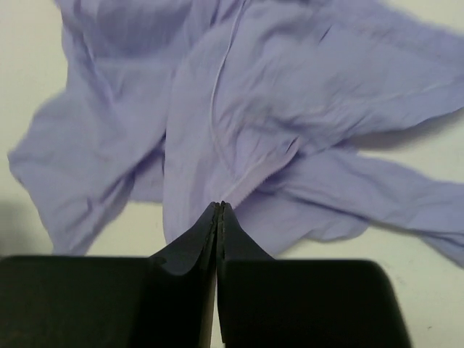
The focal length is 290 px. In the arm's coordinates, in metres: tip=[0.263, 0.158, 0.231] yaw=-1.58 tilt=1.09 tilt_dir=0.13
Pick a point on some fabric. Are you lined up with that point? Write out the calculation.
Fabric: pixel (196, 103)
Where the gripper would land if lowered straight down: (266, 222)
Error right in the picture ≈ -0.069 m
Error up in the picture ≈ 0.128 m
Picture right, in the arm's axes = (cos(yaw), sin(yaw)) = (cos(-1.58), sin(-1.58)) = (-0.009, -1.000)
Picture up, in the arm's axes = (-sin(yaw), cos(yaw)) = (1.000, -0.009)
Move = error right × picture right + error up × picture up = -0.069 × (-0.009, -1.000) + 0.128 × (1.000, -0.009) = (0.129, 0.068) m
Goal = tip + move = (0.263, 0.158) + (0.129, 0.068) = (0.392, 0.226) m
Length of the move = √(0.129² + 0.068²) = 0.146 m
Lined up (within 0.02 m)? 0.146 ≥ 0.02, so no
